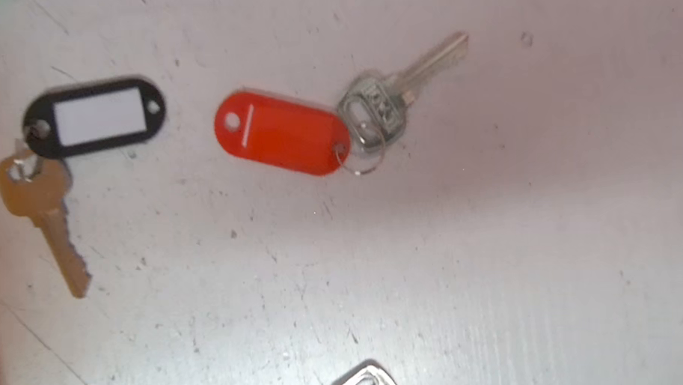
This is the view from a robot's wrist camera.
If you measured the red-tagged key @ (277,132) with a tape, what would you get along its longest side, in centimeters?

Roughly 4.9 centimeters.

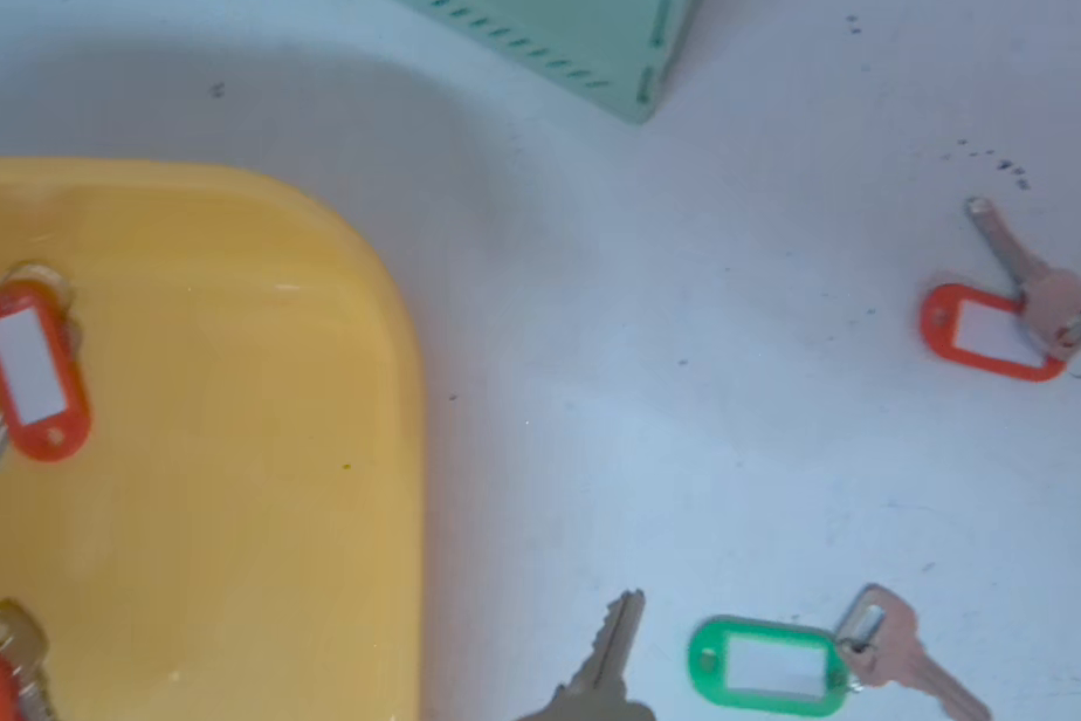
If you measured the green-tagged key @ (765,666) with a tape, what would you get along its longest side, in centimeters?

Roughly 4.9 centimeters.

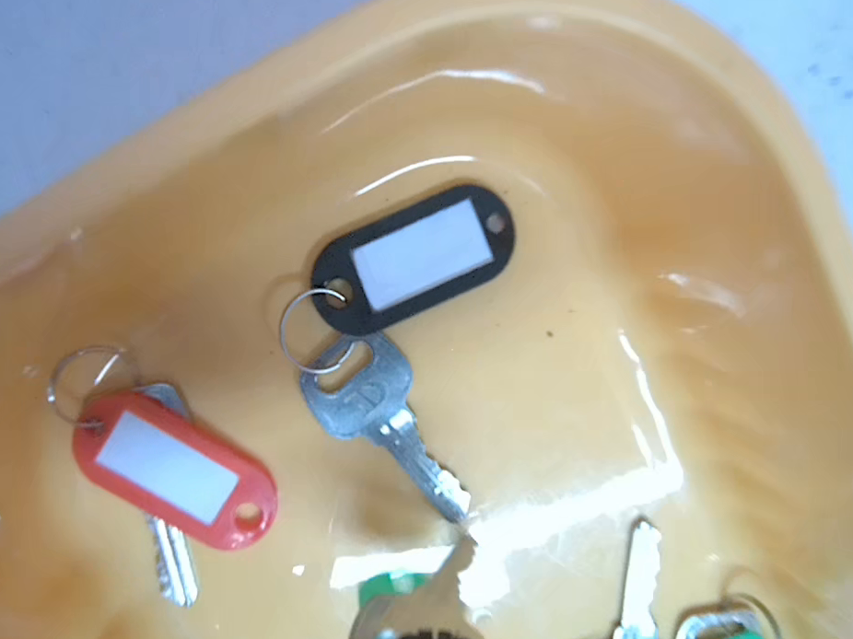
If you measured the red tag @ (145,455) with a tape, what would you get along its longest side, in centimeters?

Roughly 4.9 centimeters.

